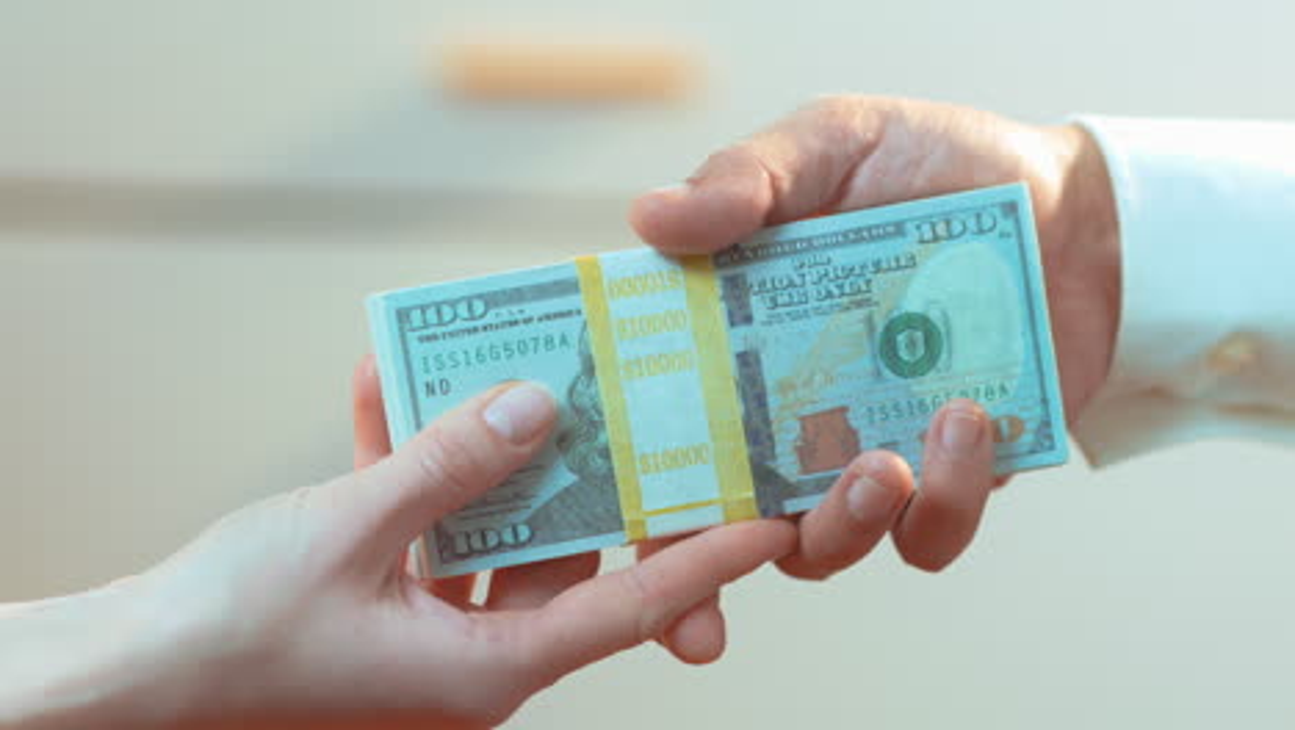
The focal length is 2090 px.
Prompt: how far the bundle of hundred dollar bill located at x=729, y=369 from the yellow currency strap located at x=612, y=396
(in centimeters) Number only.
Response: 2.8

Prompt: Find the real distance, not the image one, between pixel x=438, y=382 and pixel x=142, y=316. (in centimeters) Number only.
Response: 22.5

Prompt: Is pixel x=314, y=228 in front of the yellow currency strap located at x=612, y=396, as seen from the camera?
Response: No.

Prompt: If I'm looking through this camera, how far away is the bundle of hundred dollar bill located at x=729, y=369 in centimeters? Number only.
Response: 48.9

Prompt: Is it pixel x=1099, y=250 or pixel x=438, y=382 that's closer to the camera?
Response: pixel x=438, y=382

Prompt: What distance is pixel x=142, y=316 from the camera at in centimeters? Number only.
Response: 67.4

